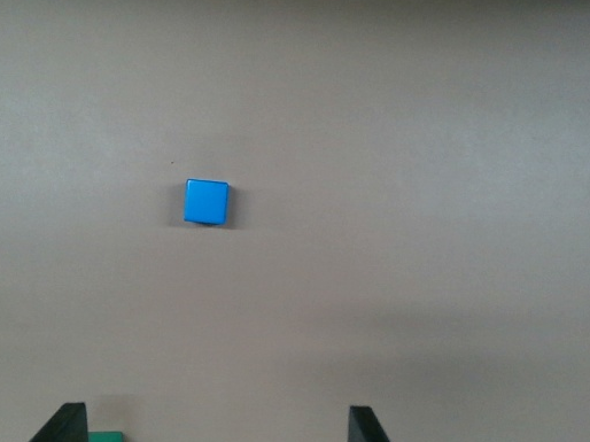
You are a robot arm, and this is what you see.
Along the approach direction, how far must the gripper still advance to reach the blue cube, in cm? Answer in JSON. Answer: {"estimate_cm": 37.5}
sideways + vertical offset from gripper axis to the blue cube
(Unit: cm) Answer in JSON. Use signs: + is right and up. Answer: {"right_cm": -4.0, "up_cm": 8.0}
